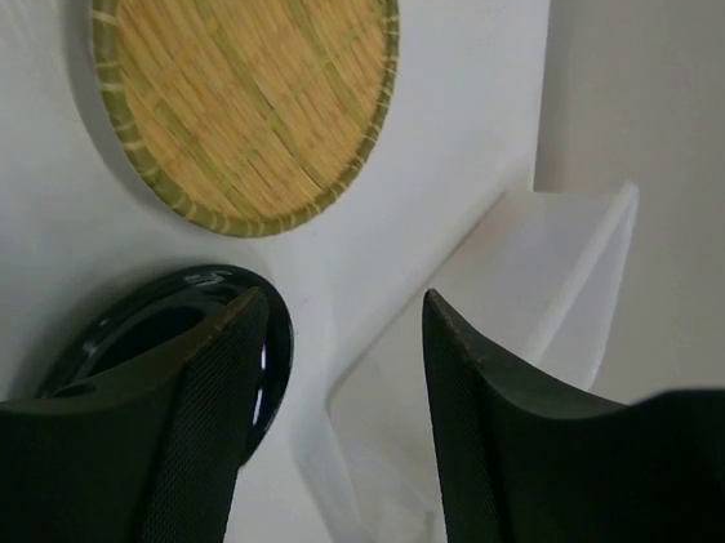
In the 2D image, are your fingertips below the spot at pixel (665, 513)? No.
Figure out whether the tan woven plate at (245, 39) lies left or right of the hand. Left.
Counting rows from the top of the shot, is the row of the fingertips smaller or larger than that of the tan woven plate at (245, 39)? Larger.
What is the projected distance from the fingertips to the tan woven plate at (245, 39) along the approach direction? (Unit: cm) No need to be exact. 13 cm.
